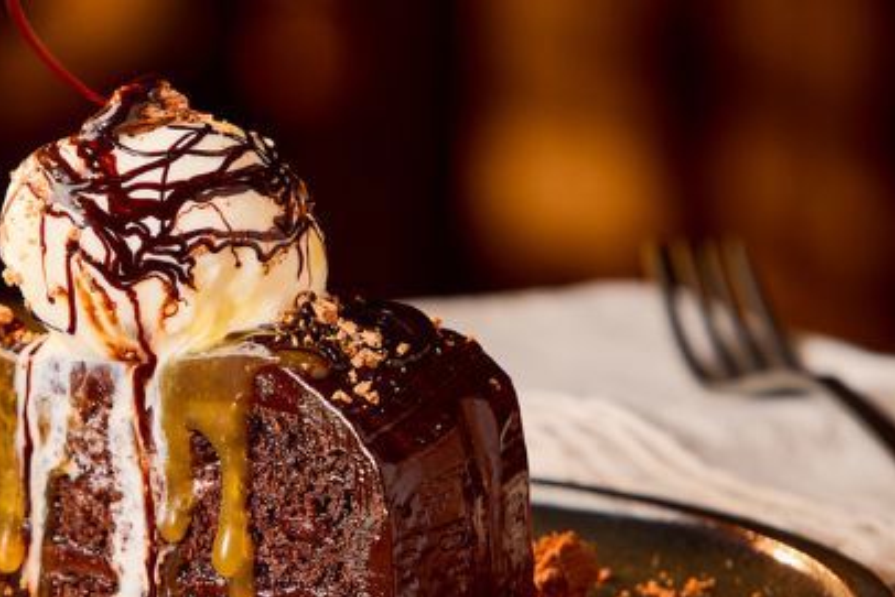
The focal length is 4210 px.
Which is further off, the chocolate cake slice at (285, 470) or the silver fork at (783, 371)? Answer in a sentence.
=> Looking at the chocolate cake slice at (285, 470) and the silver fork at (783, 371), the one further back is the silver fork.
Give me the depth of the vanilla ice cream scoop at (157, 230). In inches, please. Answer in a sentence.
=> Relative to the camera, the vanilla ice cream scoop at (157, 230) sits at a depth of 27in.
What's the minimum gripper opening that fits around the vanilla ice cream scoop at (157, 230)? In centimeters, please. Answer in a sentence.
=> The estimated width of the vanilla ice cream scoop at (157, 230) is 5cm.
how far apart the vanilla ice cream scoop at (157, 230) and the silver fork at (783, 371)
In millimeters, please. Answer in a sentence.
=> The direct distance between the vanilla ice cream scoop at (157, 230) and the silver fork at (783, 371) works out to 235mm.
